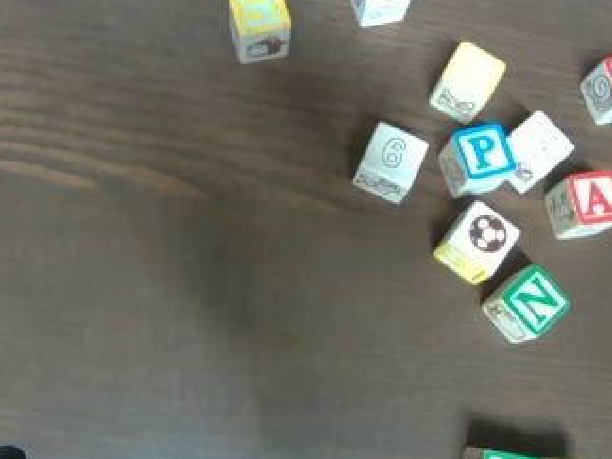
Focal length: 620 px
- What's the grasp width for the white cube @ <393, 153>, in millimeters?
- 30 mm
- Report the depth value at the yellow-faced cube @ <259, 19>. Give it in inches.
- 13.4 in
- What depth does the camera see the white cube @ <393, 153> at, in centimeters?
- 33.1 cm
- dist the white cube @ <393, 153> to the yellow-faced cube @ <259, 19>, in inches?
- 4.2 in
